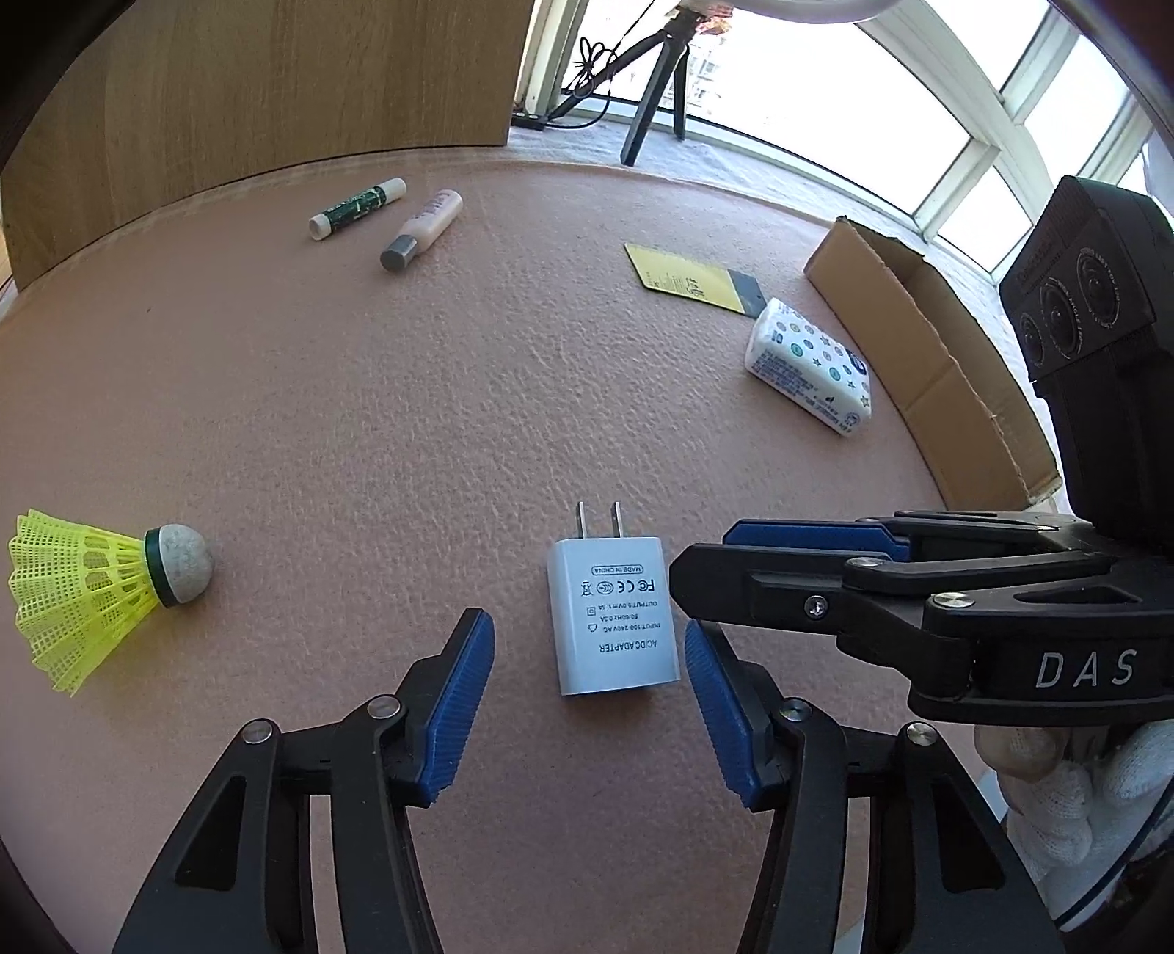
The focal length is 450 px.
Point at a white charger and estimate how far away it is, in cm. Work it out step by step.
Pixel: (609, 584)
Edges: (603, 537), (621, 689)
Apparent size = √((621 - 603)² + (689 - 537)²) = 153 px
Real size ≈ 4.7 cm
Depth = focal length × real size / apparent size = 450 × 4.7 / 153 = 13.8 cm
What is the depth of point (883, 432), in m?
0.248
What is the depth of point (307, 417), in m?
0.153
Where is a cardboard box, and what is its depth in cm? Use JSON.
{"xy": [972, 422], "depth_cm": 20.7}
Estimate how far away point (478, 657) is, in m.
0.102
